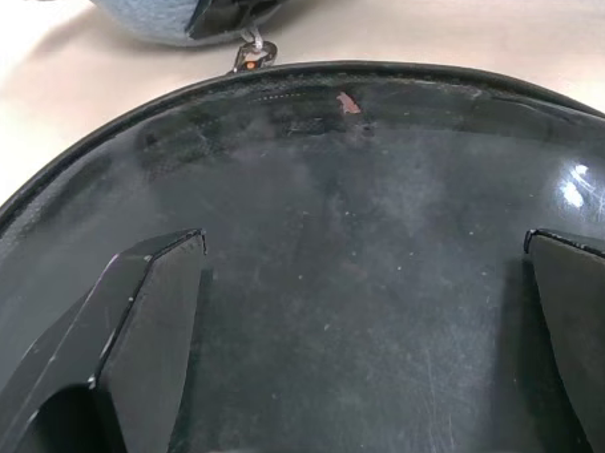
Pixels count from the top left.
- From where this photo was taken, how far away is the point at 451,41 (inches)? Digits only.
= 6.6
- Between the point at 568,136 and the point at 317,250, how far is it (inches)? Digits only.
= 2.6
- Find the depth of the point at 317,250. [inches] Digits only.
= 4.5
- is the camera less than 3 inches away from the point at 412,134
True or false?
= false
- I want to know how far the point at 456,97 is from the camera. [inches] Digits only.
= 5.1
- Estimate the distance between the camera and the point at 568,136. [inches] Digits only.
= 4.7
